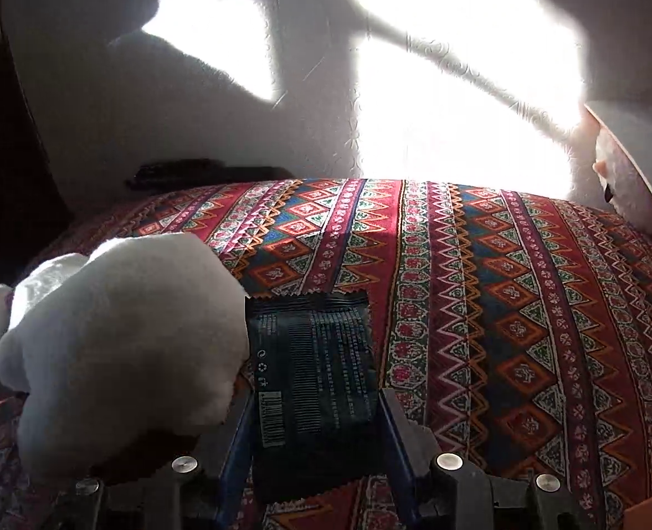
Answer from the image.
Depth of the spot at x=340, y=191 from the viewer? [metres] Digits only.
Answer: 0.446
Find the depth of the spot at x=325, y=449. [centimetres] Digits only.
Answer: 10.2
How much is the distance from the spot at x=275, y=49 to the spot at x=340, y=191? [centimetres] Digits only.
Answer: 25.6
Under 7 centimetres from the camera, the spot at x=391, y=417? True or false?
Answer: false
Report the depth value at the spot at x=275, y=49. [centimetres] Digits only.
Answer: 44.5
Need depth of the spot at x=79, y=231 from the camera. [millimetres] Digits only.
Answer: 496
